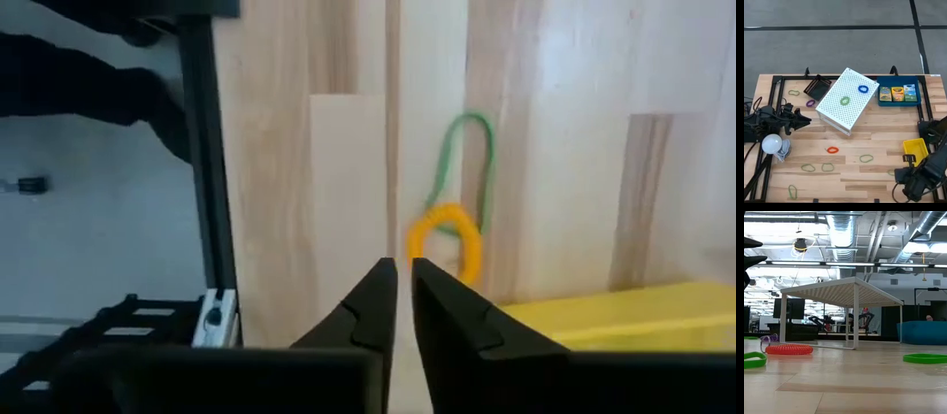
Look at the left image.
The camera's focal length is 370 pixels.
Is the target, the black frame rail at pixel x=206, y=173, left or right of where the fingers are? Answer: left
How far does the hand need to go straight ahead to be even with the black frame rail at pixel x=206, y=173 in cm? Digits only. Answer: 12.6
